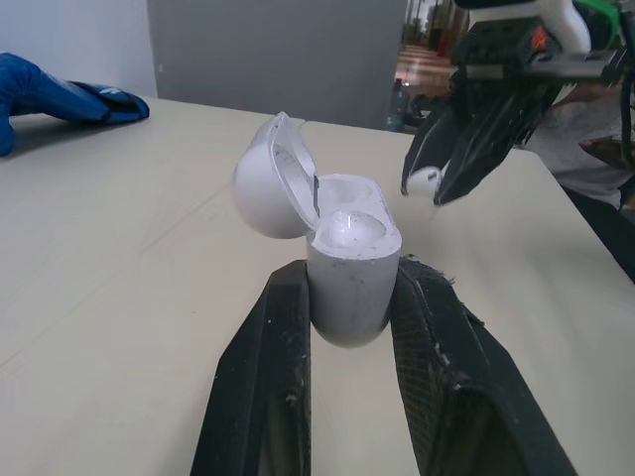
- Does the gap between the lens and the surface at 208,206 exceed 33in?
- nope
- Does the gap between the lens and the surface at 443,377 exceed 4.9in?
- nope
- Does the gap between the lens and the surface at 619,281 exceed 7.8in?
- yep
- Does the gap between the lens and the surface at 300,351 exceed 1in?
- yep
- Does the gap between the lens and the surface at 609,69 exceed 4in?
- yep
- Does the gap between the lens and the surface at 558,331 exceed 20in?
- nope
